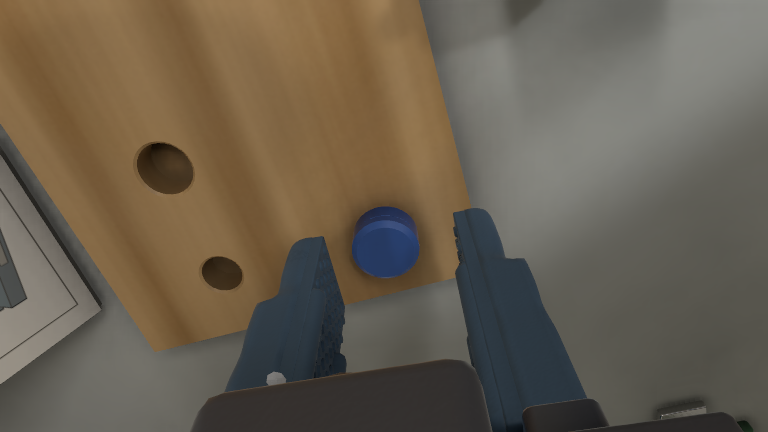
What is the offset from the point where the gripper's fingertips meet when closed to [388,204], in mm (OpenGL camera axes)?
(-2, 19, -42)

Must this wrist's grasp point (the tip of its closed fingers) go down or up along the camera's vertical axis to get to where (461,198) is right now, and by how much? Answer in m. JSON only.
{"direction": "up", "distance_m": 0.021}

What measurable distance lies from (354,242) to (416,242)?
0.93 inches

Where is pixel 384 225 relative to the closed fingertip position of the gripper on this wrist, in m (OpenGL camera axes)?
(-0.004, 0.011, -0.031)

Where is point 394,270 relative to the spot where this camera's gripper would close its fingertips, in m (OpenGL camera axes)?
(0.000, -0.007, -0.040)

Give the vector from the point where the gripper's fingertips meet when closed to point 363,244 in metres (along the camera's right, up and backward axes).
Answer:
(-0.011, 0.003, -0.034)

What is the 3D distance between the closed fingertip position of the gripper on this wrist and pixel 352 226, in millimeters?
51

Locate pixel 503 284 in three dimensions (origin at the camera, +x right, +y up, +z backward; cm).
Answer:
(2.6, -1.5, -11.3)

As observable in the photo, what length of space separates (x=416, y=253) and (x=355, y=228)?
0.085 feet

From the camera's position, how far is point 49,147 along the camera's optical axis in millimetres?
189

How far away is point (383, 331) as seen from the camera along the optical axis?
0.252 m

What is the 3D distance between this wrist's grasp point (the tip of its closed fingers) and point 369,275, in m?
0.060

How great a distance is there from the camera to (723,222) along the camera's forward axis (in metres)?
0.224

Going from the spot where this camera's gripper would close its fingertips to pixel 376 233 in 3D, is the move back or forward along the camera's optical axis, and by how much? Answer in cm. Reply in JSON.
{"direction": "forward", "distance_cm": 3.2}

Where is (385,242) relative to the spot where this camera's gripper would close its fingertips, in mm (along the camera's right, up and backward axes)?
(-3, 4, -34)

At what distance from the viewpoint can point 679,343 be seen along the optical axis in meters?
0.256

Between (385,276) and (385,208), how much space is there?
27 millimetres

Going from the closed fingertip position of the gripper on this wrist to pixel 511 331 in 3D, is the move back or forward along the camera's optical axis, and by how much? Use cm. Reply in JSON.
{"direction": "back", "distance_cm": 5.8}

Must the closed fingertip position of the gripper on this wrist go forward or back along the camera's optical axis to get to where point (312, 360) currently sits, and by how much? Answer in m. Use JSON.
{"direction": "back", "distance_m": 0.049}

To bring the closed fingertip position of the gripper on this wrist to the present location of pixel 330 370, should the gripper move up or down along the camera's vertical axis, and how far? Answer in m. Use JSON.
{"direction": "down", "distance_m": 0.026}
